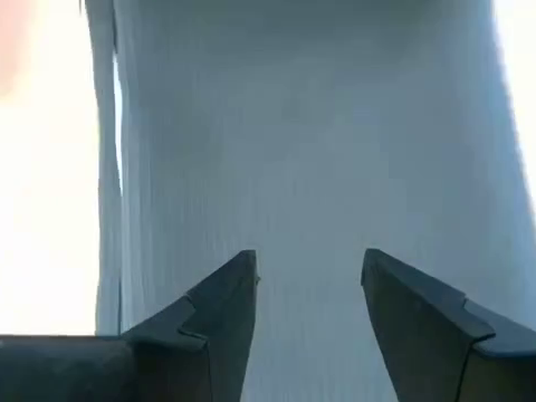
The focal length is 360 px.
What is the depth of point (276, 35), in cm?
17.8
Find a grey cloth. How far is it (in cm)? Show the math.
Location: (319, 141)
Endpoints: (101, 204), (525, 191)
Apparent span = √((525 - 101)² + (204 - 191)²) = 424 px
Actual span ≈ 18.9 cm
Depth = focal length · actual span / apparent span = 360 · 18.9 / 424 = 16.0 cm
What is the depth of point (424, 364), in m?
0.069
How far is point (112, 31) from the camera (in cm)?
18.9
